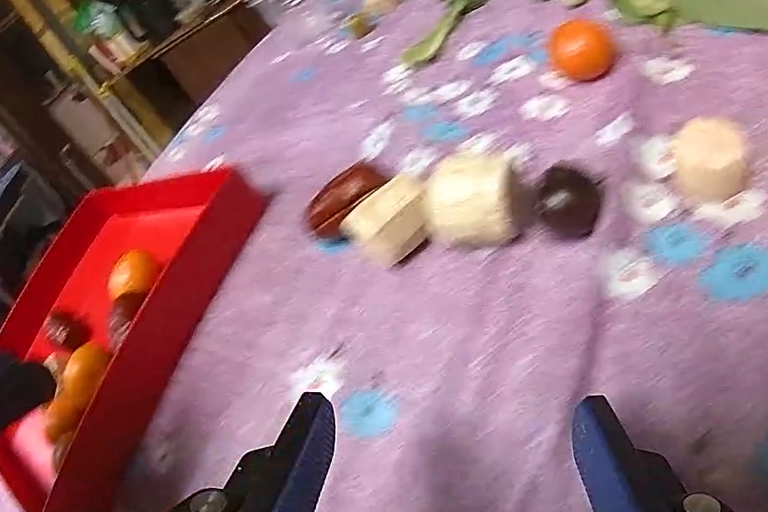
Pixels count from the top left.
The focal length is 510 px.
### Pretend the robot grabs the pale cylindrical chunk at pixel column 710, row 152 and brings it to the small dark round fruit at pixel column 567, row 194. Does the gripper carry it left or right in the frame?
left

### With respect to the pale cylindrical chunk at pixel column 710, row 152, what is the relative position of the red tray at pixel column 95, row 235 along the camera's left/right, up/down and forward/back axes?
16 in left, 0 in down, 9 in forward

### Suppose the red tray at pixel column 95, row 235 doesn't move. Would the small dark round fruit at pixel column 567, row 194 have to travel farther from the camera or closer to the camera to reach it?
farther

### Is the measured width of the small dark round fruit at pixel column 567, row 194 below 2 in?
yes

